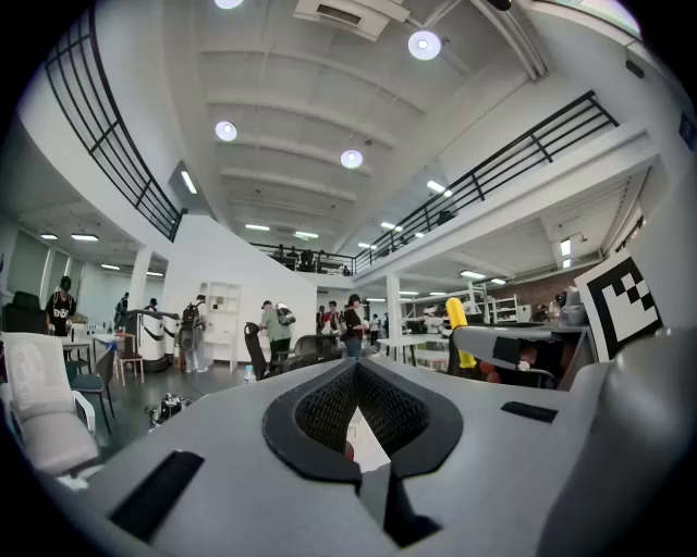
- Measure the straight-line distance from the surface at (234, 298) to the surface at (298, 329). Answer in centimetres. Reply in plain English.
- 167 cm or so.
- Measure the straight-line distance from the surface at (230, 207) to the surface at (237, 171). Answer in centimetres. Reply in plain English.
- 216 cm or so.
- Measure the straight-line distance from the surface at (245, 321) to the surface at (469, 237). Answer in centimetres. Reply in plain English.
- 486 cm or so.
